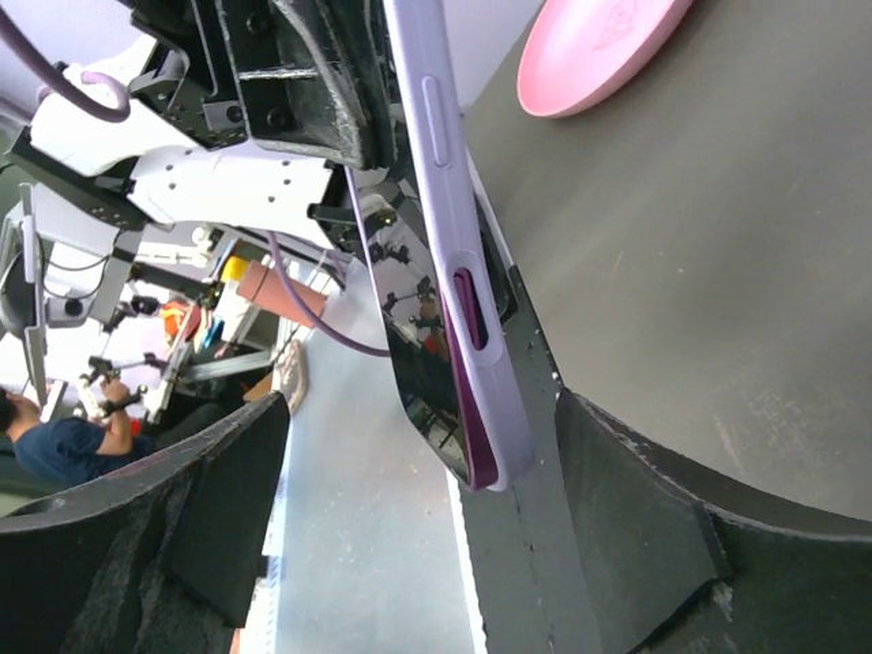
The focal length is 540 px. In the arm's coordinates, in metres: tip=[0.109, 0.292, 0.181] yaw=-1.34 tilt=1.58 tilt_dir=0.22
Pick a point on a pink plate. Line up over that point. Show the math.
Pink plate: pixel (586, 56)
Spot straight below the gripper: (431, 407)
Error right in the picture: about 0.026 m
Error up in the picture: about 0.399 m
Picture right, in the arm's axes = (cos(yaw), sin(yaw)) = (cos(-1.34), sin(-1.34)) = (0.229, -0.973)
Picture up, in the arm's axes = (-sin(yaw), cos(yaw)) = (0.973, 0.229)
Move = error right * picture right + error up * picture up = 0.026 * (0.229, -0.973) + 0.399 * (0.973, 0.229) = (0.394, 0.066) m
Target = tip + move = (0.109, 0.292) + (0.394, 0.066) = (0.503, 0.358) m
Length of the move = sqrt(0.394^2 + 0.066^2) = 0.399 m
Lined up before moving (within 0.02 m)? 0.399 >= 0.02, so no
